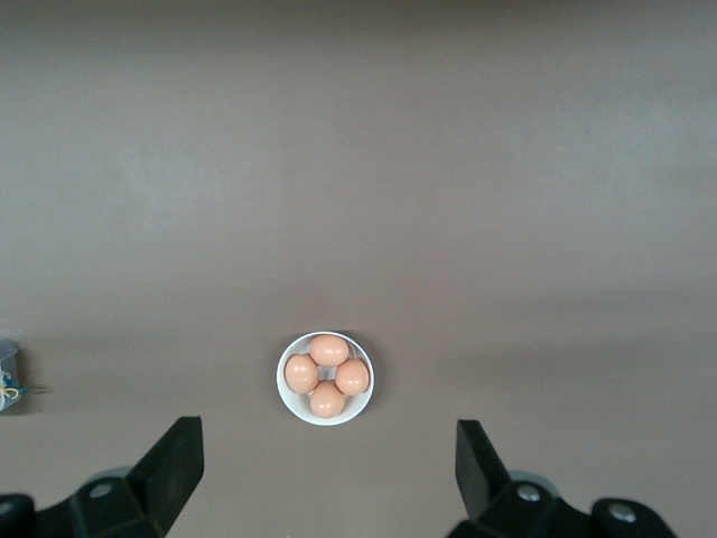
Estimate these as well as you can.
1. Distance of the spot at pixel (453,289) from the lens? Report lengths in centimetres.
Close to 55.9 cm.
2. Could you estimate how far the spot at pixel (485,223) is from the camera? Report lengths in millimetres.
547 mm from the camera.
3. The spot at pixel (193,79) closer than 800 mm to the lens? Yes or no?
Yes
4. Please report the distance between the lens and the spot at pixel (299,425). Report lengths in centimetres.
Roughly 58.9 cm from the viewpoint.
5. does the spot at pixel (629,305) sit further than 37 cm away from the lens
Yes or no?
Yes
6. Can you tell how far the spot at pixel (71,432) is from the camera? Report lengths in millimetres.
Looks like 604 mm.
